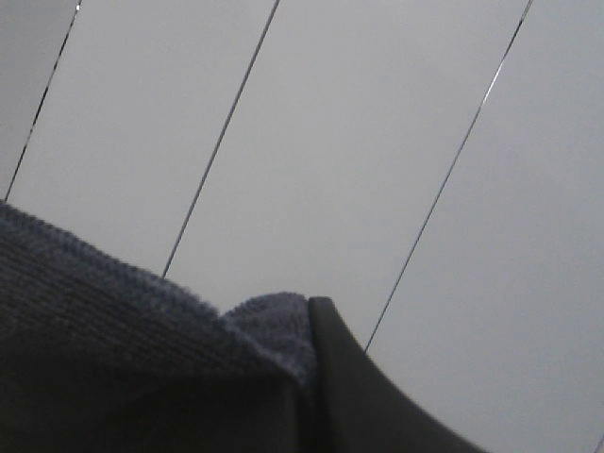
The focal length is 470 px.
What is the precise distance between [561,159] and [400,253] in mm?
227

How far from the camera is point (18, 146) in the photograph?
0.582m

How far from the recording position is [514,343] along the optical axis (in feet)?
2.050

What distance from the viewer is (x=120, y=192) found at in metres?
0.585

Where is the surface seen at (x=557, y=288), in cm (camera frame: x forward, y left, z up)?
(61.4, -32.8, -10.0)

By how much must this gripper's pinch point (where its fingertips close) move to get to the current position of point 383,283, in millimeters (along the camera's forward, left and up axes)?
(484, -104, -62)

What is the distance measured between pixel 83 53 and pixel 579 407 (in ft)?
2.555

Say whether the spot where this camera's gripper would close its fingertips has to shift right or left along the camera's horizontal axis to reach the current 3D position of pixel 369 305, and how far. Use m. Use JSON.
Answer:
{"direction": "right", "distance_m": 0.086}

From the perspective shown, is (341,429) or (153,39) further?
(153,39)

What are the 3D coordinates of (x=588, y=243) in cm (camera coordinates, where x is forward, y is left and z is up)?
(60.5, -36.3, -4.3)

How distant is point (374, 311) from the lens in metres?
0.610

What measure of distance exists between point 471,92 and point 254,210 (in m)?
0.298

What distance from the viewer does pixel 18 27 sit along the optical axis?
56.2cm

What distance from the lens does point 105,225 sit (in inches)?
23.26

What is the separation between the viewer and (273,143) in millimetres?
572

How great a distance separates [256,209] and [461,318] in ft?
0.988

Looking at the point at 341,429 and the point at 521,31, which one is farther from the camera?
the point at 521,31

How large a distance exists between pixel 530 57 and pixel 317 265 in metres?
0.358

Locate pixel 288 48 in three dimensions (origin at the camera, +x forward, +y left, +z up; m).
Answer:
(0.555, 0.016, 0.189)

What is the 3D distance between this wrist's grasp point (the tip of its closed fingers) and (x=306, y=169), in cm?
46.5

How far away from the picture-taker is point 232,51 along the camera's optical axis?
558mm

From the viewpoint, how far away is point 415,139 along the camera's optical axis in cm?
57.5

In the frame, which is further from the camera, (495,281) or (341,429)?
(495,281)

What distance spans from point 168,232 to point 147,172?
0.079 metres

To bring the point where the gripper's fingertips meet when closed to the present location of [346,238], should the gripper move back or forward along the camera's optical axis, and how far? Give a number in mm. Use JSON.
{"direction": "forward", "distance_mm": 472}
